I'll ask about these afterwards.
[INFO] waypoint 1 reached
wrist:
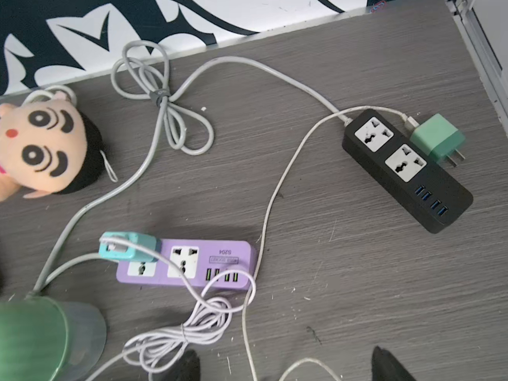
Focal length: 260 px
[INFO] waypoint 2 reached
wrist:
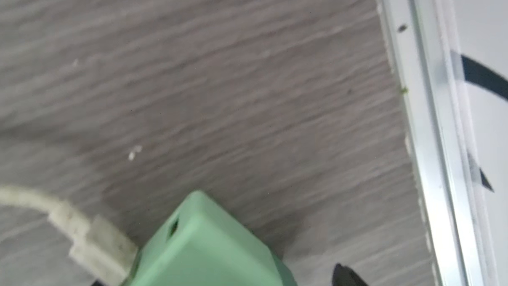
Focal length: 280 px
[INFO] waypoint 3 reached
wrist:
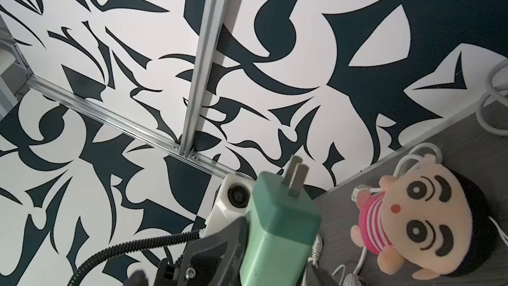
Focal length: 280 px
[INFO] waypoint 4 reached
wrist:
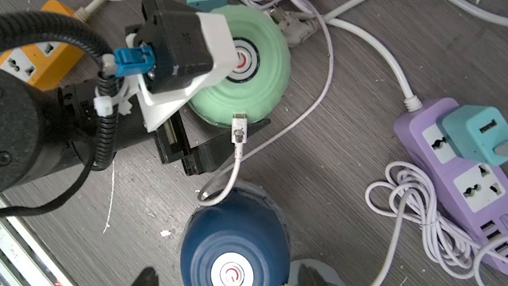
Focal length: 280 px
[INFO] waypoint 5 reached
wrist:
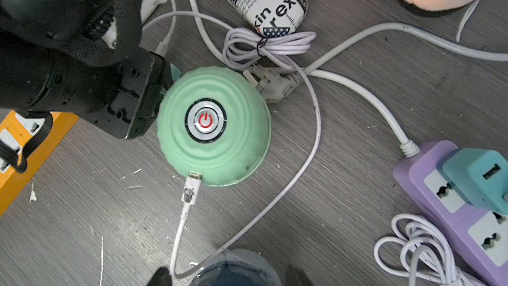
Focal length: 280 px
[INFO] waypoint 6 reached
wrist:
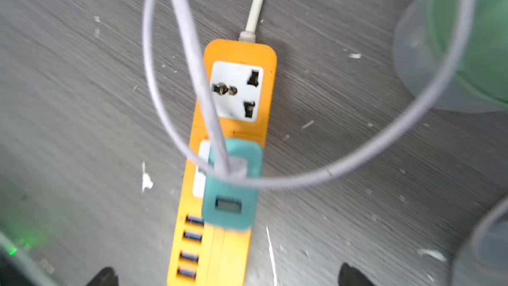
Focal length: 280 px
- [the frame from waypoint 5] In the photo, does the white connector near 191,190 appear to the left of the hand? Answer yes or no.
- yes
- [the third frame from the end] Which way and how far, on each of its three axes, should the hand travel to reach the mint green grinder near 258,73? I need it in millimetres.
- 17 mm right, 26 mm up and 127 mm forward
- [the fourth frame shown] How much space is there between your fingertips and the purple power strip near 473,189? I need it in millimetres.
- approx. 276 mm
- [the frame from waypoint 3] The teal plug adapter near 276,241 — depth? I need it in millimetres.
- approx. 124 mm
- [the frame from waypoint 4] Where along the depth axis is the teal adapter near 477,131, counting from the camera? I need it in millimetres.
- approx. 219 mm
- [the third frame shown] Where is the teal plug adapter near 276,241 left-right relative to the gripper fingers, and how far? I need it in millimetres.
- 18 mm right
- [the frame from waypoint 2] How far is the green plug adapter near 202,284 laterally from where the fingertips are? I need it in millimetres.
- 9 mm left
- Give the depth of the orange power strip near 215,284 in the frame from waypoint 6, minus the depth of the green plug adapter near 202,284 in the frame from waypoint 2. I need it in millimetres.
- 89 mm
